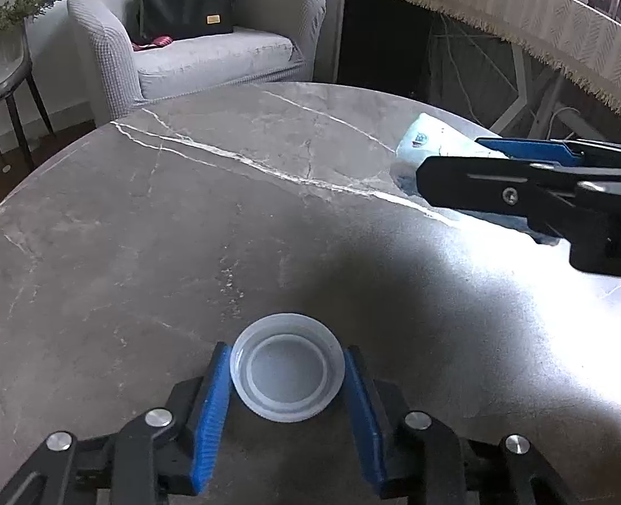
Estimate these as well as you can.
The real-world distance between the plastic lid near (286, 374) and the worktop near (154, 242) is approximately 9 cm.
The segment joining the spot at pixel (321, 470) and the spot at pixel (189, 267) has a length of 10 cm.
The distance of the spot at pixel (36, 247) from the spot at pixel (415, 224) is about 21 cm.
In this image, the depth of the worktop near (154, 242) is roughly 16 cm.
